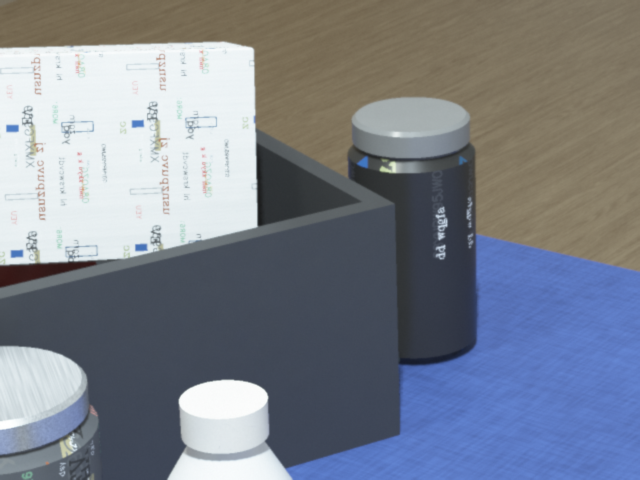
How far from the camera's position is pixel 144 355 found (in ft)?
3.306

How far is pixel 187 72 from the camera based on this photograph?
106.0 centimetres

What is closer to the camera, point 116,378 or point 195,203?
point 116,378

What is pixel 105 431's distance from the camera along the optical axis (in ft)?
3.312

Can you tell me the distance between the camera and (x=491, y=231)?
3476 millimetres

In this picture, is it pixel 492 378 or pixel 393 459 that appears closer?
pixel 393 459

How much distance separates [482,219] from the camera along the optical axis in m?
3.525

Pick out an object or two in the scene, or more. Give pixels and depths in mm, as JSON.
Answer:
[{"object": "jar", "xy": [429, 217], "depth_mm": 1137}]

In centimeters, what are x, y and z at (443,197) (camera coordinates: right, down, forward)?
(6.2, -2.1, 113.5)

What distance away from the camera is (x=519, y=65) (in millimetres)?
4269

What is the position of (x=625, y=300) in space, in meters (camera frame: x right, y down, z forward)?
(0.168, 0.033, 1.240)

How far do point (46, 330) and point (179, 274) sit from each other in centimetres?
6.6

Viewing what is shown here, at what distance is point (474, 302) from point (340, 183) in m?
0.134

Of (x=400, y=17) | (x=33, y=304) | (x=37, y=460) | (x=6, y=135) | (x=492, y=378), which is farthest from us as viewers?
(x=400, y=17)

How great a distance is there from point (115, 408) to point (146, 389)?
1.7 centimetres

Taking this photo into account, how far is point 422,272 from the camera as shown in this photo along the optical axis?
114.7cm

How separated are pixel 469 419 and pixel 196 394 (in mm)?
360

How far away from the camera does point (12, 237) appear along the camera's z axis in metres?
1.050
